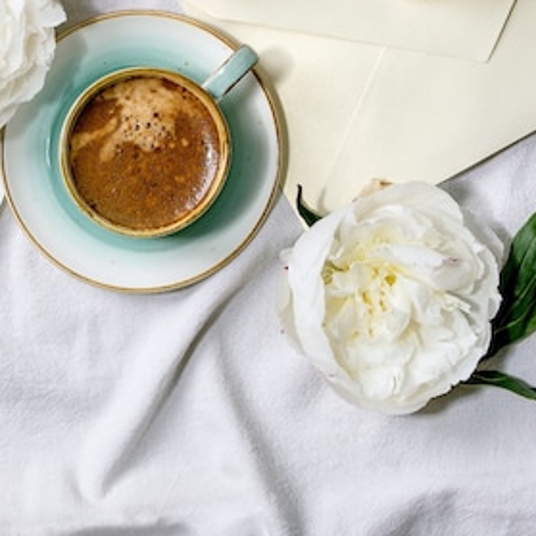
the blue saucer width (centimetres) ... 12
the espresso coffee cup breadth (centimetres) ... 7
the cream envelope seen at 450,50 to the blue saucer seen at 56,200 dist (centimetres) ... 18
